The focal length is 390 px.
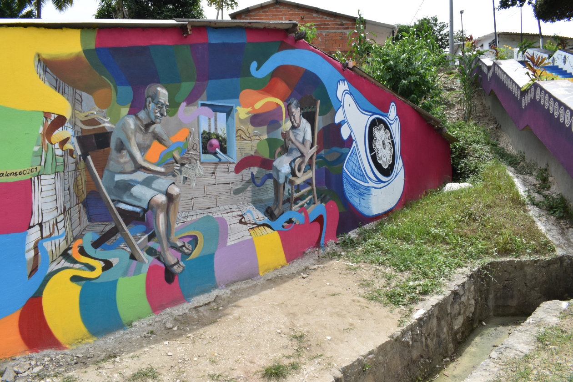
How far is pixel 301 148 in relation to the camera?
521cm

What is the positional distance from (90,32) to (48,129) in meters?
0.91

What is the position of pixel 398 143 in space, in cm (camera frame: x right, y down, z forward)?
(204, -86, 717)

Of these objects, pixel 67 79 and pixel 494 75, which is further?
pixel 494 75

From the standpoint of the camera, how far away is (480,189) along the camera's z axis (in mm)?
7074

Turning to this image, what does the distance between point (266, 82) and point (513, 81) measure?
635 centimetres

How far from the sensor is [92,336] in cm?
335

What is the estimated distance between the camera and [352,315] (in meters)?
3.97

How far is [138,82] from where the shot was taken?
3.61 meters

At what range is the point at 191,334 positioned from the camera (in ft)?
11.7

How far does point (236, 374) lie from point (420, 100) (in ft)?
25.7

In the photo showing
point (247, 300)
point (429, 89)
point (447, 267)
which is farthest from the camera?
point (429, 89)

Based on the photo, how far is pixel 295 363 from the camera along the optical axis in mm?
3182

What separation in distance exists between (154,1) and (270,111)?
45.3ft

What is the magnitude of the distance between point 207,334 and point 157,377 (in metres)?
0.69

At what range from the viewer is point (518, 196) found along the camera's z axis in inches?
259

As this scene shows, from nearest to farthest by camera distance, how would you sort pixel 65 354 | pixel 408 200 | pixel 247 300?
1. pixel 65 354
2. pixel 247 300
3. pixel 408 200

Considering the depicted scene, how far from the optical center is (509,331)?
520 centimetres

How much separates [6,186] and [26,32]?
3.90 feet

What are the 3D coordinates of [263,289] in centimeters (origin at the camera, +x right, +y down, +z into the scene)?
(-26, 113, 452)

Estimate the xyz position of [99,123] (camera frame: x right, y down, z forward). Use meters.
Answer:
(-1.63, -0.59, 3.43)

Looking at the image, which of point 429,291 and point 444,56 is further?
point 444,56

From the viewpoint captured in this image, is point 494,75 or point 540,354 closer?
point 540,354
